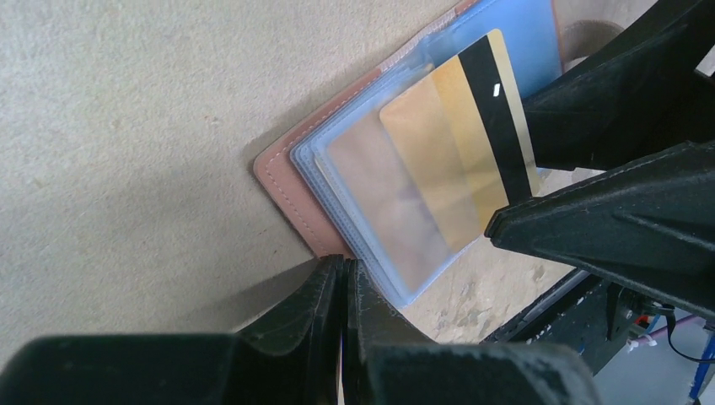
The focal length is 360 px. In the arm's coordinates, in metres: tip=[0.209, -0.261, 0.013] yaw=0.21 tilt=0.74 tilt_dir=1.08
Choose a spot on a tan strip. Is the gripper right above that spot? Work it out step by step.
Tan strip: pixel (463, 116)
Where the gripper would land: (337, 259)
Error right in the image ≈ 0.045 m
Error up in the image ≈ 0.060 m
Image right, in the arm's axes = (cos(yaw), sin(yaw)) = (cos(0.21), sin(0.21)) = (0.978, 0.208)
Image up, in the arm's axes = (-sin(yaw), cos(yaw)) = (-0.208, 0.978)
Move = error right × image right + error up × image up = 0.045 × (0.978, 0.208) + 0.060 × (-0.208, 0.978) = (0.032, 0.068) m
Target = tip + move = (0.209, -0.261) + (0.032, 0.068) = (0.241, -0.193) m
Distance to move = √(0.032² + 0.068²) = 0.075 m
Lined up (within 0.02 m)? 0.075 ≥ 0.02, so no
